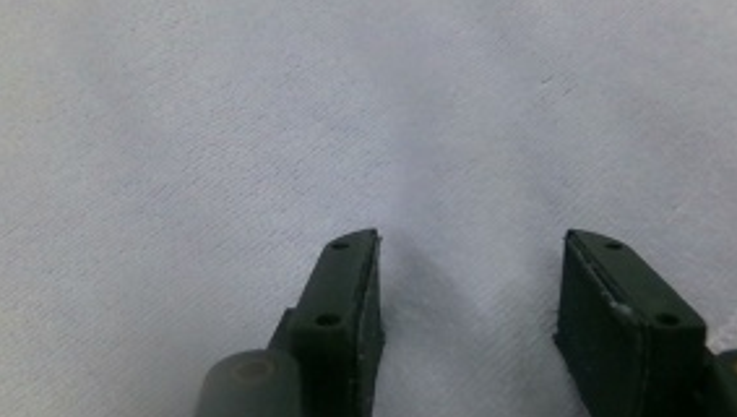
camera to the point at [243, 397] distance pls
I need it in cm.
6.7 centimeters
So how far away from us is the point at [722, 397] in this picture (cm)?
6.2 centimeters
What's the camera's distance to the point at [602, 160] (cm)?
12.6 centimeters
Checking: how far is the point at [157, 14] from my camera right now (cm)?
18.7 centimeters
Give me the depth of the point at [19, 342]. I need it in cm.
12.9 centimeters
Along the viewing direction, how far away is the point at [261, 400] (cm)?
6.6 centimeters
From the camera, how far is the point at [707, 69] (cm)?
13.5 centimeters
